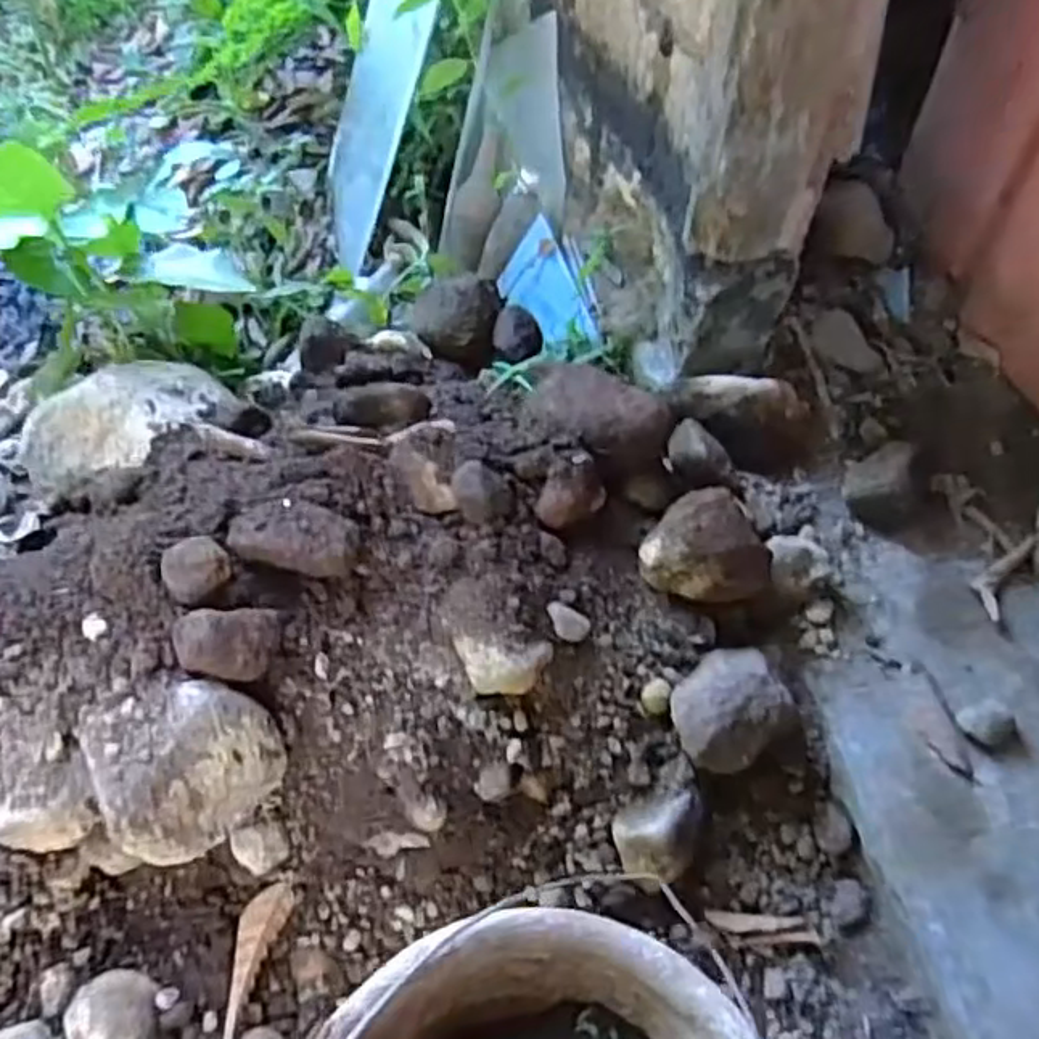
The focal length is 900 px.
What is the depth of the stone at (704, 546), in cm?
77.4
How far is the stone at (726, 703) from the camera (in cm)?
73.6
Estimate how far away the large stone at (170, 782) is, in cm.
65.5
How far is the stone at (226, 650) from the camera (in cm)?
65.3
